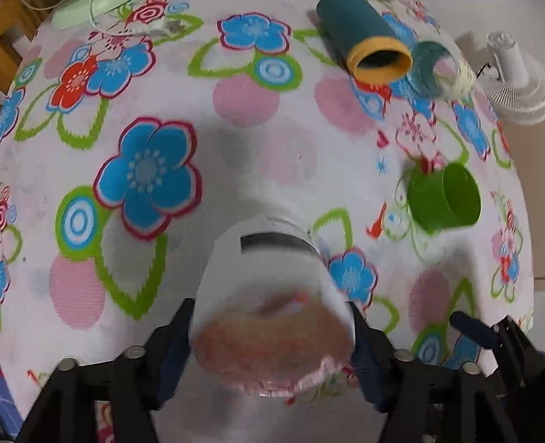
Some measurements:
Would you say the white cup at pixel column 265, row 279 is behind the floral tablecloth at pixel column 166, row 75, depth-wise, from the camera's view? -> No
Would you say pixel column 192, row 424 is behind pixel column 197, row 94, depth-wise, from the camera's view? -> No
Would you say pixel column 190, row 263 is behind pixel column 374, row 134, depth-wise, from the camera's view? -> No
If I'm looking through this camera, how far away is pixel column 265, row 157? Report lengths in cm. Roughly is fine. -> 18
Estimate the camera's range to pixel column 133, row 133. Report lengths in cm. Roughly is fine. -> 17
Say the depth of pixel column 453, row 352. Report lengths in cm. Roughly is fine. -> 18
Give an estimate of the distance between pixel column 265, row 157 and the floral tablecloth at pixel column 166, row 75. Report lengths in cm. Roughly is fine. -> 12
